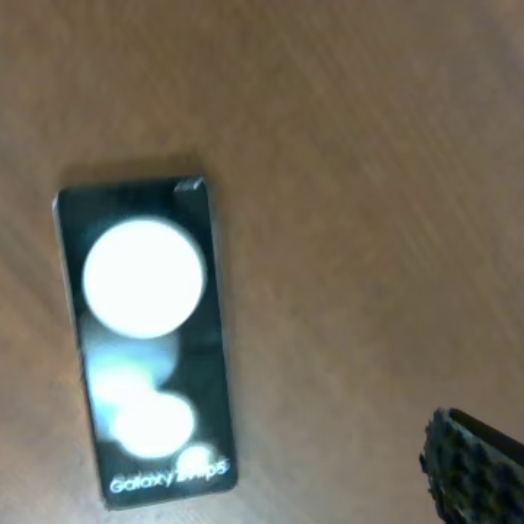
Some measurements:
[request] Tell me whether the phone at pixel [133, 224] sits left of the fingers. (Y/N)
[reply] Y
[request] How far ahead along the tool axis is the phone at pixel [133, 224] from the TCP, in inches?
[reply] ~5.4 in
